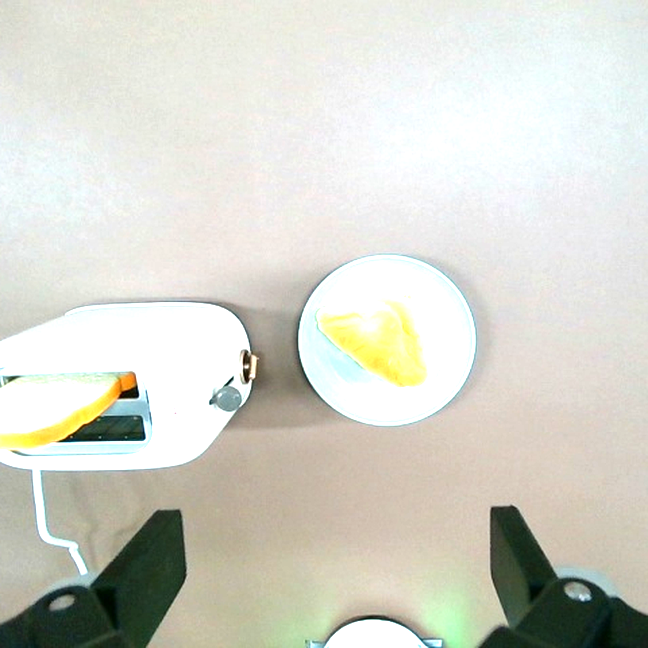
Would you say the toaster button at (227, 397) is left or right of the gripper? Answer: Left.
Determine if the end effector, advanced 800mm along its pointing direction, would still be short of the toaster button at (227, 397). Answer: No.
